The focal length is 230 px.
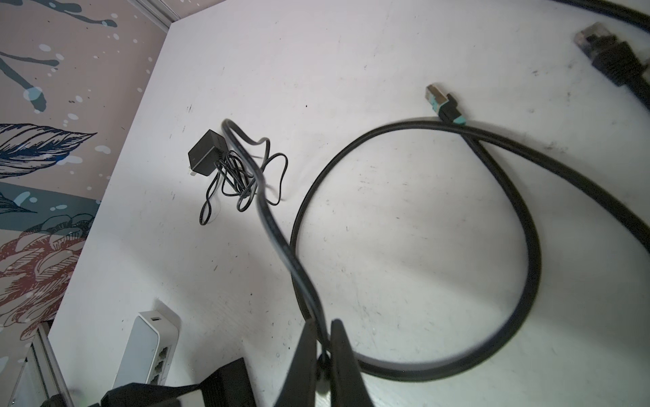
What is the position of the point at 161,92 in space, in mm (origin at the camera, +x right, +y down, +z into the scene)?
(-347, -215, 485)

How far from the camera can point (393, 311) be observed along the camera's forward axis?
174 mm

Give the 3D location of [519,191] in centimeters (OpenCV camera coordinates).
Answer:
(13.3, -0.6, 15.5)

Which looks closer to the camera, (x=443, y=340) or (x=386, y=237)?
(x=443, y=340)

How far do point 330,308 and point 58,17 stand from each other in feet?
2.406

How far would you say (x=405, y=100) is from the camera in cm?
21.0

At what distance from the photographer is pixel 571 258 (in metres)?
0.135

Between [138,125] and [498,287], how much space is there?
665 mm

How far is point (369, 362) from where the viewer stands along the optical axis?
0.173 m

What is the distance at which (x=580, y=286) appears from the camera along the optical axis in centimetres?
13.1

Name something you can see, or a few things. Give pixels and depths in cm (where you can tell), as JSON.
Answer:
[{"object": "flat black cable", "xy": [281, 247]}, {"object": "teal boot", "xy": [442, 103], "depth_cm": 18.2}]

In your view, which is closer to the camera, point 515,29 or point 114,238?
point 515,29

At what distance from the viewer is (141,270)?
0.359 meters

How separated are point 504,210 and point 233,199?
27.7 centimetres

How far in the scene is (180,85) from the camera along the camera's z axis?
44.8 cm

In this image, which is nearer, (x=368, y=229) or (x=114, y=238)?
(x=368, y=229)

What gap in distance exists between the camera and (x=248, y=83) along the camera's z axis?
0.338 metres

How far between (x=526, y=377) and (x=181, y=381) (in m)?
0.327
